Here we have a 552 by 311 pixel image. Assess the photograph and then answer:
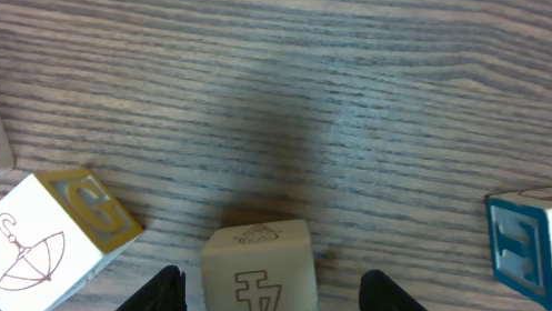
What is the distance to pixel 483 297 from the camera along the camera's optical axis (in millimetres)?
124

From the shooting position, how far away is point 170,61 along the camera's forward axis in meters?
0.125

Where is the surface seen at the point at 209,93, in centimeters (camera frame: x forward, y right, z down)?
(12.5, -2.3, -2.1)

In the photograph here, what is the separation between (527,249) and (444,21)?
78 mm

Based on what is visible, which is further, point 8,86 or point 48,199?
point 8,86

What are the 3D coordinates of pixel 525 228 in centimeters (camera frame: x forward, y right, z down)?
(10.4, 7.4, 2.1)

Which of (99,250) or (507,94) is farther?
(507,94)

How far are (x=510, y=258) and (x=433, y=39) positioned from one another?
0.251ft

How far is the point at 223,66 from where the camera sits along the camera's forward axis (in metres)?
0.124

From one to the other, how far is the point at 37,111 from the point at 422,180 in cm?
13.6

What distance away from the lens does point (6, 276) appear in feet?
0.315

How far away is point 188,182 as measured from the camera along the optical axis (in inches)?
4.94

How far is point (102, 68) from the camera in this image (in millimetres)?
125

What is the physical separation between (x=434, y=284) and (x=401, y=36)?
0.087m

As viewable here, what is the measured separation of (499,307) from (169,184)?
0.404 ft

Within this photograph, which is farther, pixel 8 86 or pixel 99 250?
pixel 8 86

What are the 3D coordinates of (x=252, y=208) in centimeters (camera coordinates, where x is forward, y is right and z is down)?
(12.5, -0.8, 1.8)

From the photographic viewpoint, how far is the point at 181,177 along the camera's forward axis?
0.126 m

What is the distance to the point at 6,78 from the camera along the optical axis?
126mm

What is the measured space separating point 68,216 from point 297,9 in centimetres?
9.5

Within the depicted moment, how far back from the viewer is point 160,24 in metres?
0.124
